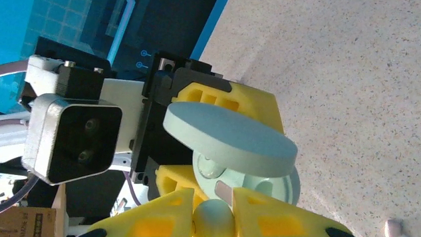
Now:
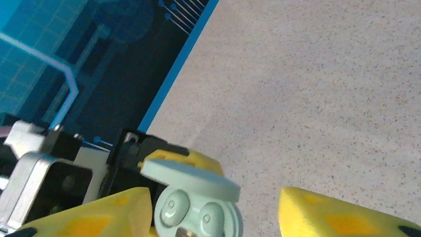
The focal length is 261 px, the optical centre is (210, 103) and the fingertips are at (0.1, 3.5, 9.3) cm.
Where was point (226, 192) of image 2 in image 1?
[272, 169]
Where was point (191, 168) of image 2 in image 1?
[226, 121]
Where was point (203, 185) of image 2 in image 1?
[238, 158]
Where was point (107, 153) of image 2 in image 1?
[141, 83]
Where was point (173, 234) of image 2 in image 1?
[212, 186]
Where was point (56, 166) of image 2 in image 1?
[70, 111]
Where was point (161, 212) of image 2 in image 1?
[198, 163]
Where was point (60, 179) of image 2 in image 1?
[81, 123]
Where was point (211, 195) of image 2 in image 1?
[250, 173]
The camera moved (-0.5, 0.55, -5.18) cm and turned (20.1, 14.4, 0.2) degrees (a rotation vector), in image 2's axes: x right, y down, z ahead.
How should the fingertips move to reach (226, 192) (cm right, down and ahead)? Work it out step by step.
Match in image 1: (272, 169)
Lens distortion: small
Without the rotation = (272, 169) rotated by (-20.1, -14.4, -0.2) degrees = (210, 277)
Disparity in y = 277 - 192 = 85 px
Pixels from centre = 277 - 103 = 174 px
Depth = (focal length × move down - pixels from centre × move ahead) / disparity = (261 × 0.55 - 174 × (-5.18)) / 85 = (143.55 - (-901.32)) / 85 = 1044.87 / 85 = 12.3 cm
Right of the camera = (x - centre x) × depth / focal length = (226 - 210) × 12.3 / 261 = 0.8 cm
Down from the camera = (y - centre y) × depth / focal length = (192 - 103) × 12.3 / 261 = 4.2 cm
Offset = (right, down, depth) - fingertips = (0.8, 4.2, 12.3) - (0.1, 3.5, 9.3) = (0.7, 0.7, 3.0) cm
Would the fingertips close on that exact spot? no
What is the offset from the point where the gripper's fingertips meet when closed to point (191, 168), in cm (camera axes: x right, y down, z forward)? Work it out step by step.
Match in image 1: (226, 121)
Lens distortion: small
Without the rotation = (226, 121) rotated by (-20.1, -14.4, -0.2) degrees = (158, 221)
Disparity in y = 221 - 168 = 53 px
Pixels from centre = 221 - 103 = 118 px
Depth = (focal length × move down - pixels from centre × move ahead) / disparity = (261 × 0.55 - 118 × (-5.18)) / 53 = (143.55 - (-611.24)) / 53 = 754.79 / 53 = 14.2 cm
Right of the camera = (x - centre x) × depth / focal length = (191 - 210) × 14.2 / 261 = -1.0 cm
Down from the camera = (y - centre y) × depth / focal length = (168 - 103) × 14.2 / 261 = 3.5 cm
Offset = (right, down, depth) - fingertips = (-1.0, 3.5, 14.2) - (0.1, 3.5, 9.3) = (-1.1, 0.0, 4.9) cm
Would the fingertips close on that exact spot? no
